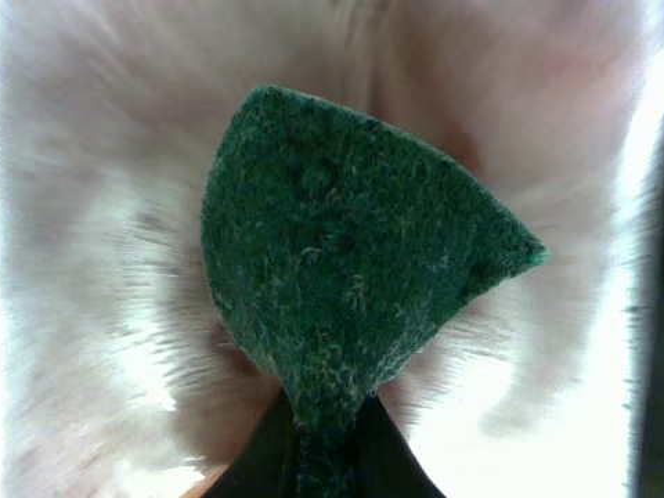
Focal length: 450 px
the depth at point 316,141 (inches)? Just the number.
3.3
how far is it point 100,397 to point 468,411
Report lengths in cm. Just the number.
9.7
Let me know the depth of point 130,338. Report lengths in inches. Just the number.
4.5
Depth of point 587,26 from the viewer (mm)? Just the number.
110
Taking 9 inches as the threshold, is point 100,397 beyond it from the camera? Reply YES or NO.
NO
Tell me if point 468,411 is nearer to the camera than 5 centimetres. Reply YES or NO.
NO
